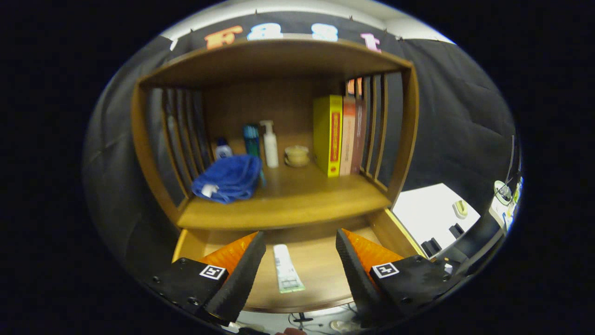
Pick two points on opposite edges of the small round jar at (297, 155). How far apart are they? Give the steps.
Actual size ~ 10.0 cm
Opposite edges: (284, 157), (309, 155)
Apparent size = sqrt((309 - 284)**2 + (157 - 155)**2) = 25 px
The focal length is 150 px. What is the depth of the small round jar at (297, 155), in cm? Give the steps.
Distance from the camera = focal length * actual size / apparent size = 150 * 10.0 / 25 = 60.0 cm
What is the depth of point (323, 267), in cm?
31.5
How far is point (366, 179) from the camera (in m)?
0.474
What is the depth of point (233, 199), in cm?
36.7
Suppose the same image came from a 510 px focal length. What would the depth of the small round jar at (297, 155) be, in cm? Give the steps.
Distance from the camera = focal length * actual size / apparent size = 510 * 10.0 / 25 = 204.0 cm
